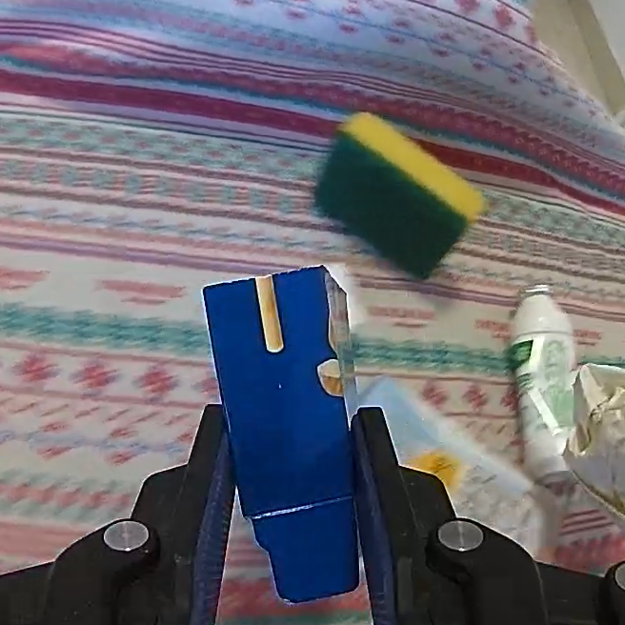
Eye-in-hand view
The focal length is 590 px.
### Placing a thin print of this photo face up on a lightbox and looking down, which side would the white bottle seen at (538, 384) appear on: right or left?
a: right
b: left
a

### When handing tools across in bottom-to-top image order, which of the white bottle seen at (538, 384) or the sponge passes over last?
a: the white bottle
b: the sponge
b

### Poking the white bottle seen at (538, 384) so it drifts toward the sponge: right or left side, as the camera sees it?
a: left
b: right
b

